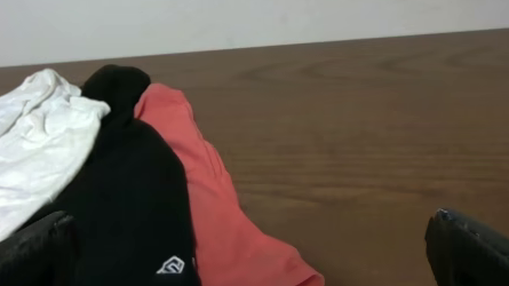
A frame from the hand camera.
Q1. What move in the gripper's own frame would carry the fingertips to the small white logo? (in millimetres) Tell me briefly.
A1. 55mm left, 146mm down and 107mm forward from the fingertips.

Q2. Is the black garment at column 125, row 198 leftward or rightward of the gripper? Tell me briefly.
A2. Left for the black garment at column 125, row 198.

Q3. After a 110mm push forward along its pointing axis, is the end effector still shy of the black garment at column 125, row 198?
A3. Yep.

